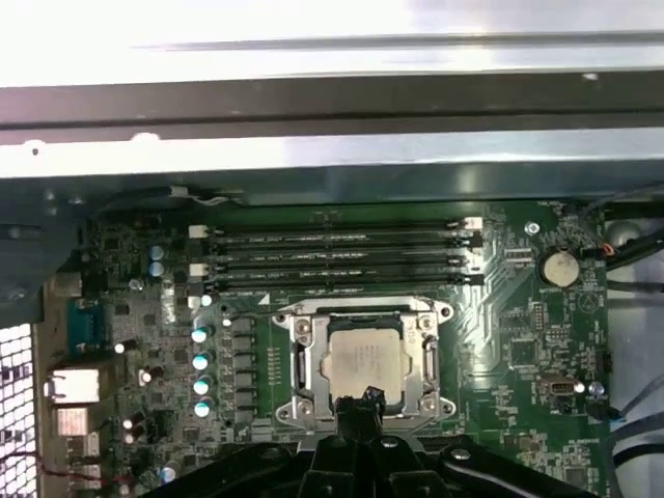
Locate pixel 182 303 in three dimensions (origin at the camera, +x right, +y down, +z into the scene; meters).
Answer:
(-0.086, 0.028, 0.237)

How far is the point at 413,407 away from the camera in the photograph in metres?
0.232

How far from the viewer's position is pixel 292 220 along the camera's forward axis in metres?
0.236

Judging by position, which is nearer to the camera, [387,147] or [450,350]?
[387,147]

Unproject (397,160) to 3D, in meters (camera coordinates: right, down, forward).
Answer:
(0.014, -0.020, 0.086)

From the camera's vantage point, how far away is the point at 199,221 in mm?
236

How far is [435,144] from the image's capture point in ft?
0.281

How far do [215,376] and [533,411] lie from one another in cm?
18.7

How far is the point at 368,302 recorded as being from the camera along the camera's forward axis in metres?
0.235

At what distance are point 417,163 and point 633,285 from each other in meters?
0.244

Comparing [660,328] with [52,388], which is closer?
[52,388]

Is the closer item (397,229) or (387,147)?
(387,147)

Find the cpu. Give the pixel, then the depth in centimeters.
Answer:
(362,359), 23.0 centimeters

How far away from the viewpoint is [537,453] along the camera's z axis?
24.0 cm

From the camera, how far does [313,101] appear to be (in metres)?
0.085

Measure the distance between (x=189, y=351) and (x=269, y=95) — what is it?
189 mm

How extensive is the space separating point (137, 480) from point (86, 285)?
0.117 metres

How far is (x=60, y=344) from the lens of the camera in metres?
0.217
